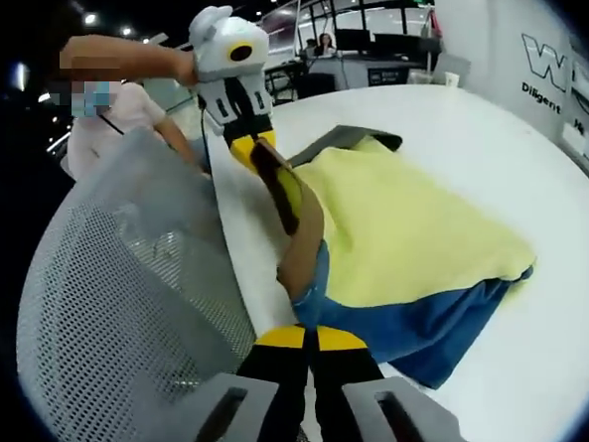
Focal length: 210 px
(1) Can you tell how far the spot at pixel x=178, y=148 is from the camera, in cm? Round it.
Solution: 76
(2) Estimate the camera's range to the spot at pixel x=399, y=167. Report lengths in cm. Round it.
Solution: 25
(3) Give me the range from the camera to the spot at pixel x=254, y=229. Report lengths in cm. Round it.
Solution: 24
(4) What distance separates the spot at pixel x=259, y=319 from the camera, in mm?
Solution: 165
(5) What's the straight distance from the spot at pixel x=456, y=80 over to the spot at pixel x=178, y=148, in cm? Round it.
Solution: 130
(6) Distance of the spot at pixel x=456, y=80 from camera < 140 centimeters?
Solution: yes
